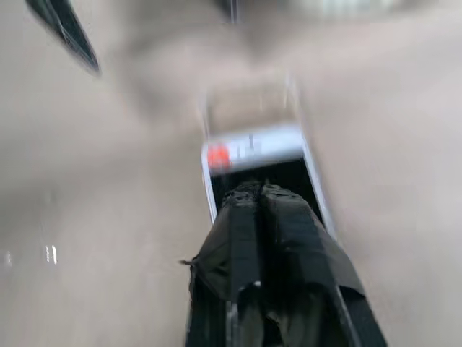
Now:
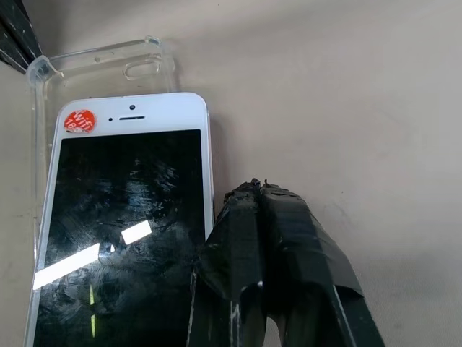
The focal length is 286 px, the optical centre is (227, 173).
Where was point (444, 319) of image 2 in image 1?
out of view
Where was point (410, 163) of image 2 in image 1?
out of view
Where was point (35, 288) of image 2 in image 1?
hidden
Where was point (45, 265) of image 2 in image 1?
hidden
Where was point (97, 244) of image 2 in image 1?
hidden
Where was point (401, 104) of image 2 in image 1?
out of view
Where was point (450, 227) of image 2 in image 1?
out of view
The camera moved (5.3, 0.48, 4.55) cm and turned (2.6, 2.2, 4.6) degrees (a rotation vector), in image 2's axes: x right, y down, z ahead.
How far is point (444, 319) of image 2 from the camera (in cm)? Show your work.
Same point in image 1: out of view, so can't triangulate
Estimated depth ≈ 9.3 cm
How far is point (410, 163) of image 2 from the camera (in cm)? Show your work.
Same point in image 1: out of view, so can't triangulate
Estimated depth ≈ 11.2 cm
